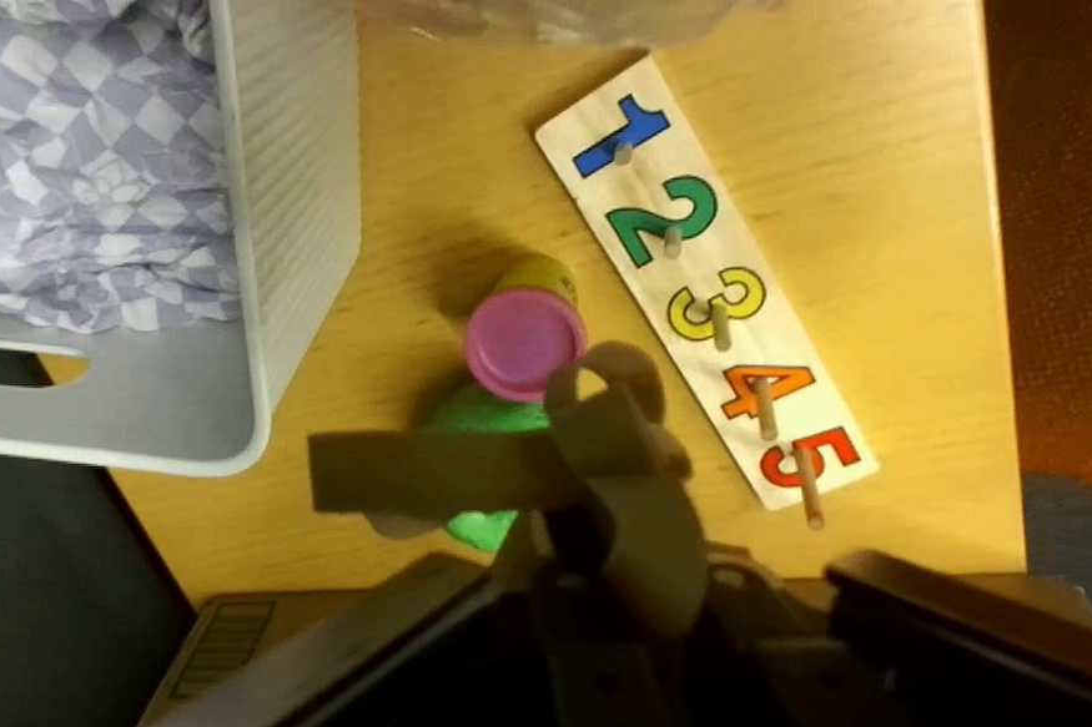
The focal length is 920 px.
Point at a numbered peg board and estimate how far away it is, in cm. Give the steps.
Location: (708, 288)
Endpoints: (650, 326), (767, 261)
Apparent size = √((767 - 650)² + (326 - 261)²) = 134 px
Actual size ≈ 5.6 cm
Distance = focal length × actual size / apparent size = 920 × 5.6 / 134 = 38.4 cm
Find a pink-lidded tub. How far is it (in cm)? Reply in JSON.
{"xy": [527, 346], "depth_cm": 38.2}
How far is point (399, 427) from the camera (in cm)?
47.9
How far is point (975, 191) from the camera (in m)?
0.368
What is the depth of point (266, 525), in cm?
53.4
